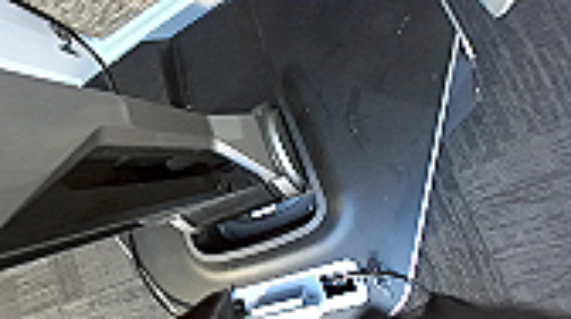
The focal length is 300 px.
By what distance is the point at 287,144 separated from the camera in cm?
36.3

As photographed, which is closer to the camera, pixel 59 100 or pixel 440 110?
pixel 59 100

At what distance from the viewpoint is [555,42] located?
21.89 inches

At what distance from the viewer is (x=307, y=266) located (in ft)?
1.298

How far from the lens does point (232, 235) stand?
1.559 ft

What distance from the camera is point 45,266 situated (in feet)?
3.297

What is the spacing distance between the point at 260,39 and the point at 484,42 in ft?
1.511

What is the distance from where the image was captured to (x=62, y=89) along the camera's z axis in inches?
5.77

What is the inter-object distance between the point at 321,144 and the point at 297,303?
0.210 meters

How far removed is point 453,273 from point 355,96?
46.8 cm

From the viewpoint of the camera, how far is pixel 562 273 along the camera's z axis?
551 mm

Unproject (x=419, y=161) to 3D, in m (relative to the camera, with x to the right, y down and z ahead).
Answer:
(0.173, -0.001, 0.359)

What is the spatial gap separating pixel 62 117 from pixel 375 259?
0.349 meters

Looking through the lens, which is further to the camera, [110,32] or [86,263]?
[86,263]

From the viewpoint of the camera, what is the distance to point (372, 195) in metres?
0.375

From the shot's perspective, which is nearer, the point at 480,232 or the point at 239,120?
the point at 239,120

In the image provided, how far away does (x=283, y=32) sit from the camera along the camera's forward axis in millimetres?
444

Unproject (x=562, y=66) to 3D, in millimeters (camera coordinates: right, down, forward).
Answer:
(535, -181, 552)

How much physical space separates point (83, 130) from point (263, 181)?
195 millimetres

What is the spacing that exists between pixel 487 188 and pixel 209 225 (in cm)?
55.2

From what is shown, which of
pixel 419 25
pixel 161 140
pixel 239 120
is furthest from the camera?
pixel 419 25

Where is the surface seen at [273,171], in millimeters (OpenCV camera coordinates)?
(-4, 10, 323)

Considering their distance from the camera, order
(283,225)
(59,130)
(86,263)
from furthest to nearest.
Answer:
(86,263) → (283,225) → (59,130)
